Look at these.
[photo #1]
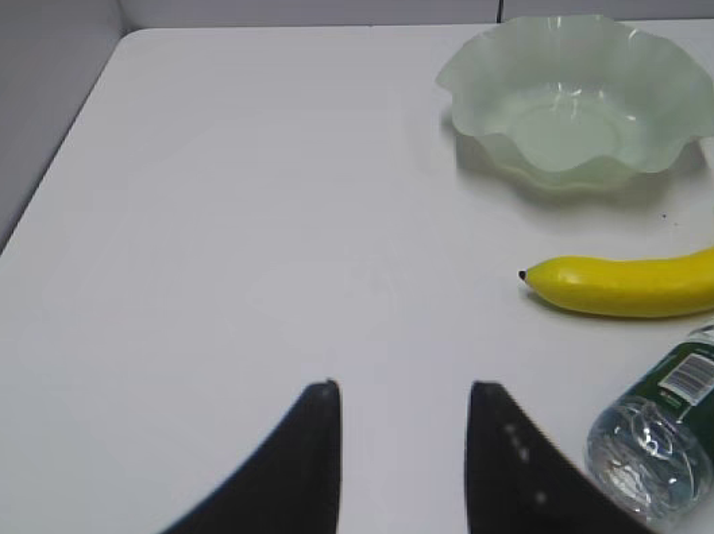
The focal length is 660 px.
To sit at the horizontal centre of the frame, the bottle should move left.
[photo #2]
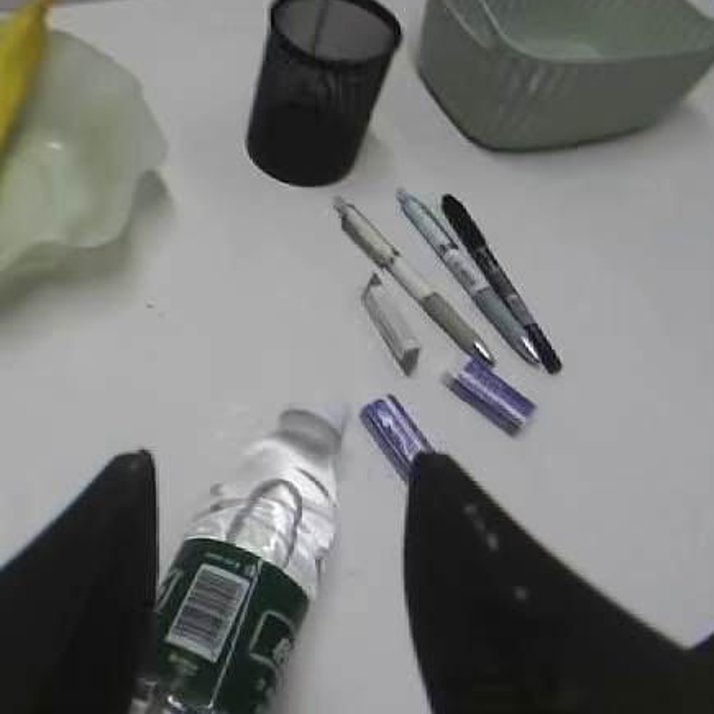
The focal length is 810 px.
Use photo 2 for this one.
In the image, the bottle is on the left.
